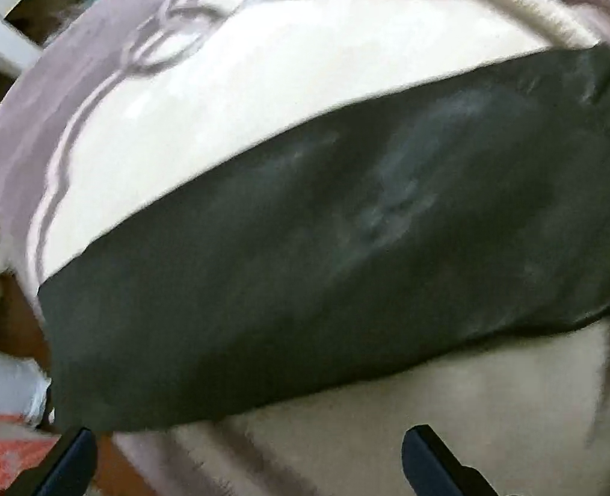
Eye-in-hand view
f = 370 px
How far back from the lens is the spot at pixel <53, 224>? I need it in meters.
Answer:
Approximately 0.220 m
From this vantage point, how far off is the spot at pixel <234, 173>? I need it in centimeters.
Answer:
Approximately 18.3 cm
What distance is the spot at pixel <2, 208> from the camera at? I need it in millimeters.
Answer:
Approximately 264 mm
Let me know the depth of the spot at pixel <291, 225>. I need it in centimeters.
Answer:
Approximately 16.5 cm
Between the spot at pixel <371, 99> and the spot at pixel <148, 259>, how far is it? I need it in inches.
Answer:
Approximately 5.6 in
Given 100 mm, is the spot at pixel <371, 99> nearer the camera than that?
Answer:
No
